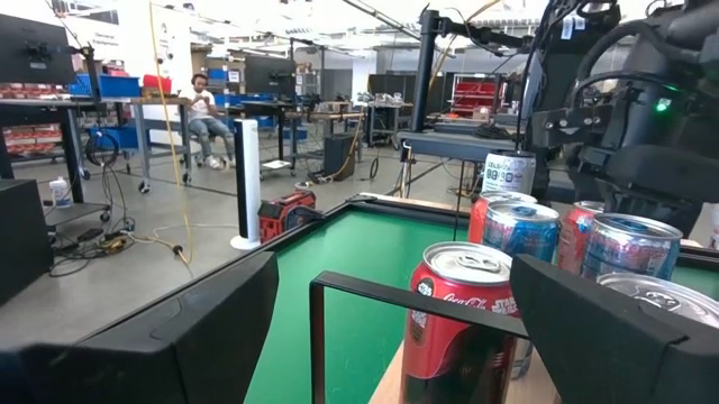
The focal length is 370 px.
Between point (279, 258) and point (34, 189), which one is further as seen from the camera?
point (34, 189)

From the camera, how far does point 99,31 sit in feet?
13.23

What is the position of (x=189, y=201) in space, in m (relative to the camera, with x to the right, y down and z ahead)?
(-1.539, -0.034, 3.218)

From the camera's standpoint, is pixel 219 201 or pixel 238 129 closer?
pixel 238 129

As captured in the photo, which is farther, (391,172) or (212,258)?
(391,172)

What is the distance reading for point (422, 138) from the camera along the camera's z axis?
3.867ft

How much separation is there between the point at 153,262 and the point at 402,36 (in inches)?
160.03

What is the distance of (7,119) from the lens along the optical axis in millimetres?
2157

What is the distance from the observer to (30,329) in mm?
1502

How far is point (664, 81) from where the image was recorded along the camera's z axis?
0.28 metres

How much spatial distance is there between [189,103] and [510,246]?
4.03 metres

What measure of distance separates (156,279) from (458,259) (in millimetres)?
2110

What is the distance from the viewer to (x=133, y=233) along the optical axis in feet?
8.04

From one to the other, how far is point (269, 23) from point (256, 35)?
0.765 ft

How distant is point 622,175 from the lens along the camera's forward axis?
278mm

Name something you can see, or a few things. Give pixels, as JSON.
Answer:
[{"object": "Coca-Cola can", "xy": [461, 326]}]

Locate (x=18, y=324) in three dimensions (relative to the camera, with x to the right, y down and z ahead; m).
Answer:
(-1.461, 0.509, 1.531)

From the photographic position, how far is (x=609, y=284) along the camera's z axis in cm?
18.6
